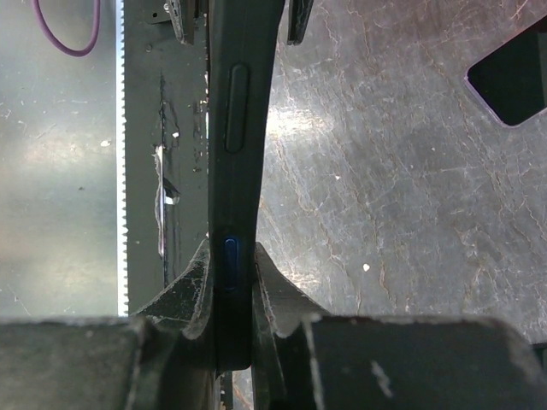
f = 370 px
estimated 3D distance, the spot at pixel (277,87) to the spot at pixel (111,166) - 0.232 meters.
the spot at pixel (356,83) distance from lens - 0.400 meters.
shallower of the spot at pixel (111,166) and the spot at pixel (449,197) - The spot at pixel (449,197).
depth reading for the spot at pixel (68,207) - 0.471 meters.
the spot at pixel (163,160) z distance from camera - 0.443 meters.
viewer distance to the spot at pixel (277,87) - 0.418 meters.
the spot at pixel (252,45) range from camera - 0.069 meters.
